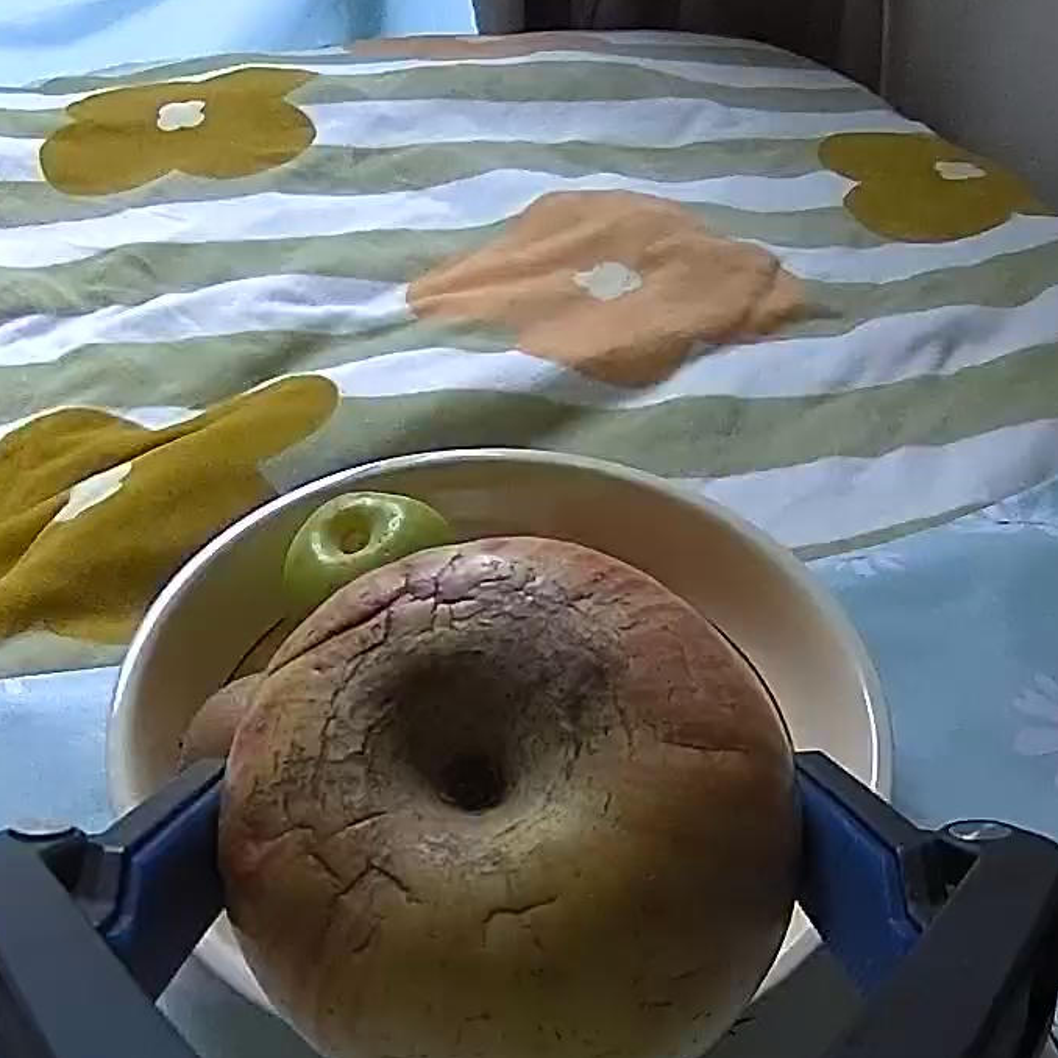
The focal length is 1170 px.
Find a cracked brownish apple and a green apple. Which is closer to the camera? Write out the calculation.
Cracked brownish apple: at (509, 809), depth ≈ 11.7 cm
Green apple: at (370, 526), depth ≈ 31.2 cm
Comparison: 11.7 < 31.2
Answer: cracked brownish apple
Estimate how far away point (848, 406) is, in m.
0.748
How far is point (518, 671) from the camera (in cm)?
12.3
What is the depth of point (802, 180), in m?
1.018
